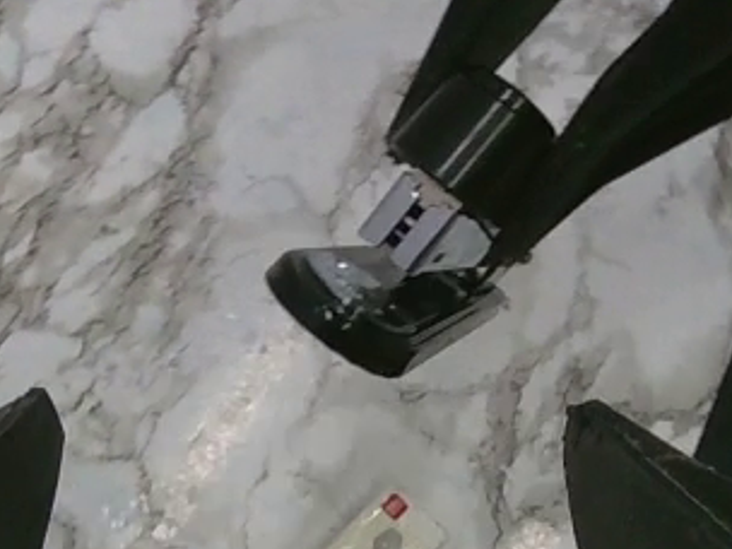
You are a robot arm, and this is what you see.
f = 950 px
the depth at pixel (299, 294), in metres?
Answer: Pixel (299, 294) appears at a camera distance of 0.191m.
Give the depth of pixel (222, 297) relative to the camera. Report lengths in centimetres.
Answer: From where the picture was taken, pixel (222, 297) is about 41.1cm away.
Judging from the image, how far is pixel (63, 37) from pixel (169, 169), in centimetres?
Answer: Pixel (169, 169) lies at a distance from pixel (63, 37) of about 9.3cm.
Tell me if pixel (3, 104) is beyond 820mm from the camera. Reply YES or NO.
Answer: NO
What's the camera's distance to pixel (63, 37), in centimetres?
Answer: Pixel (63, 37) is at a depth of 46.5cm.
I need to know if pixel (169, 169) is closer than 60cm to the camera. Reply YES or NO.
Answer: YES
